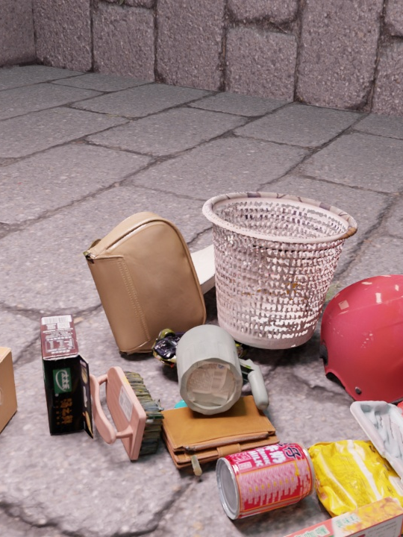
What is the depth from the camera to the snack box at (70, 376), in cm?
85.5
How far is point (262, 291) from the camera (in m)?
1.13
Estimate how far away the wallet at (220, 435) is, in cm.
84.1
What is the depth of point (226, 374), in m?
0.84
